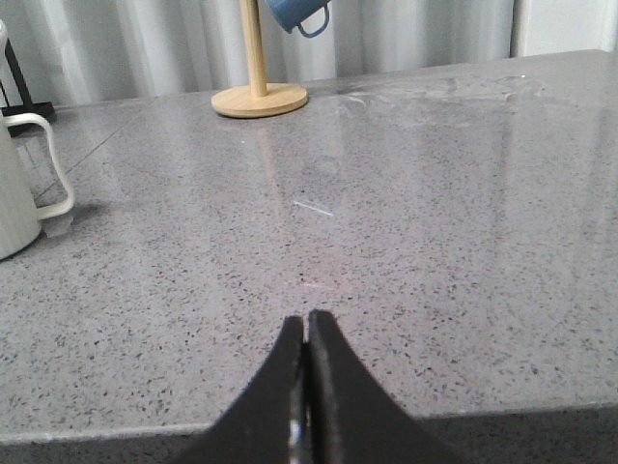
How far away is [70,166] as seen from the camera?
0.488 m

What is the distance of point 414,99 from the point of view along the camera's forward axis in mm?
585

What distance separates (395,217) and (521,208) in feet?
0.270

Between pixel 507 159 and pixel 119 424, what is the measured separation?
1.102ft

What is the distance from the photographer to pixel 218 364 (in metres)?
0.216

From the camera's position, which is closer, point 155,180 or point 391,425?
point 391,425

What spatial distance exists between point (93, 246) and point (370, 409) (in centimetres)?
30.0

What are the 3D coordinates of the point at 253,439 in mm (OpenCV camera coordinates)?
(-7, 30, 66)

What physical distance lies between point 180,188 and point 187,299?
0.167m

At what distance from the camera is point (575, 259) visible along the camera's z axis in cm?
26.0

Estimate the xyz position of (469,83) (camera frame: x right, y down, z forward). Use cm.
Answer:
(21.3, -17.9, 62.5)

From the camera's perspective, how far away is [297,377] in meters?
0.085

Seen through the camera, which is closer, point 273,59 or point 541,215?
point 541,215

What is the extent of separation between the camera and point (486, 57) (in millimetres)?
757

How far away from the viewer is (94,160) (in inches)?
19.60

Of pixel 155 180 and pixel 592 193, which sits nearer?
pixel 592 193

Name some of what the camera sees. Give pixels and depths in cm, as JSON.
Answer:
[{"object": "cup", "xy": [22, 189], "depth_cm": 33.2}]

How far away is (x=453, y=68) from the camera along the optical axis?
71.8cm
